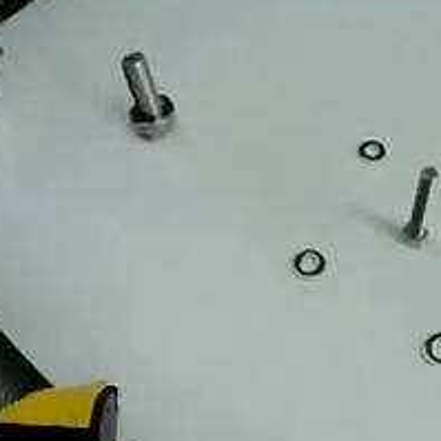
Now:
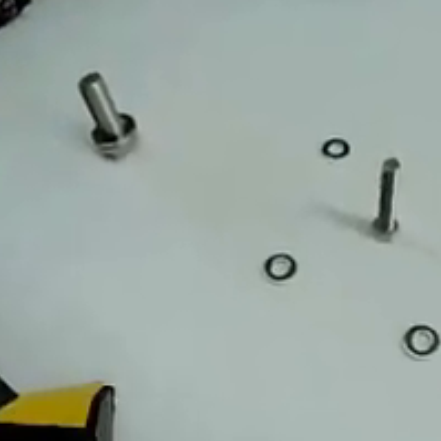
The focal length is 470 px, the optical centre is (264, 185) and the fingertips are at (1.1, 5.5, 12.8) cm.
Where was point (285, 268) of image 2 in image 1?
[313, 265]
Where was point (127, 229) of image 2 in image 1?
[158, 210]
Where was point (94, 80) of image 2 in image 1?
[136, 60]
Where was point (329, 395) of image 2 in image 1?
[345, 394]
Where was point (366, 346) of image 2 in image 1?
[387, 351]
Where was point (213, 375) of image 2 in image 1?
[232, 365]
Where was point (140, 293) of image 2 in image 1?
[166, 276]
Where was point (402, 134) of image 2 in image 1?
[435, 138]
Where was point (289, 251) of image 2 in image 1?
[318, 248]
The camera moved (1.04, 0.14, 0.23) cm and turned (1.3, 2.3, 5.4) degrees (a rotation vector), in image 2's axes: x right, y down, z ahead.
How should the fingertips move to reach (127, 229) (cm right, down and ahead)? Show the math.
Same point in image 1: (158, 210)
Lens distortion: too large to triangulate
Depth ≈ 30.9 cm
Right of the camera ≈ -9.3 cm
Down from the camera ≈ 3.0 cm
Offset = (right, down, depth) - fingertips = (-9.3, 3.0, 30.9) - (1.1, 5.5, 12.8) = (-10.4, -2.5, 18.1) cm
If I closed now, would that point be between the fingertips? no
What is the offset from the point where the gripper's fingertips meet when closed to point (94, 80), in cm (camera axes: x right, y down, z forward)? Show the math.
Same point in image 1: (136, 60)
Lens distortion: too large to triangulate
Depth ≈ 31.5 cm
Right of the camera ≈ -12.2 cm
Down from the camera ≈ -7.5 cm
Offset = (right, down, depth) - fingertips = (-12.2, -7.5, 31.5) - (1.1, 5.5, 12.8) = (-13.3, -13.0, 18.7) cm
If I closed now, would that point be between the fingertips? no
